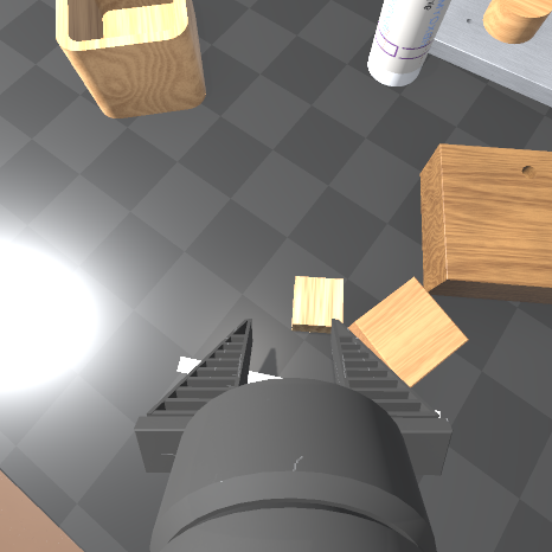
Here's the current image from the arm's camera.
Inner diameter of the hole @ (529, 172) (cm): 1.1 cm
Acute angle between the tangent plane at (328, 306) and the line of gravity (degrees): 90 deg
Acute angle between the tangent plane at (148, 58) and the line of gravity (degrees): 0 deg
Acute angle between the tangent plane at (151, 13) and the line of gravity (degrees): 90 deg
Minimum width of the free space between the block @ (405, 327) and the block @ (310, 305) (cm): 0.5 cm
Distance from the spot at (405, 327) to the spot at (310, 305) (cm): 6.1 cm
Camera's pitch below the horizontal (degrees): 74 deg
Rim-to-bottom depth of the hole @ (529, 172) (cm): 1.0 cm
